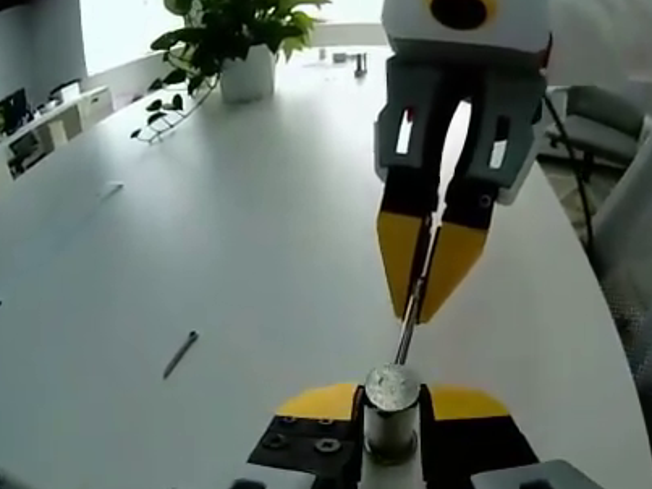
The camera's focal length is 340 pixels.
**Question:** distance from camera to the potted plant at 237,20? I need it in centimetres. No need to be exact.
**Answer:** About 60 cm.

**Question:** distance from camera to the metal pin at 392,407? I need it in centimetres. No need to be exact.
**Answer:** About 11 cm.

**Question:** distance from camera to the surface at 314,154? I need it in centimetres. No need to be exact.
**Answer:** About 43 cm.

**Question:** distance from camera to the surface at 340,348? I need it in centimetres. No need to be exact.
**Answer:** About 20 cm.

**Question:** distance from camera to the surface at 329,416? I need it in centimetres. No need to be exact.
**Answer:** About 9 cm.

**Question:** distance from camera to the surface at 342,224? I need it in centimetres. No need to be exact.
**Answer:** About 30 cm.

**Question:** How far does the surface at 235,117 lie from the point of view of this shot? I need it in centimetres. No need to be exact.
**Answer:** About 63 cm.

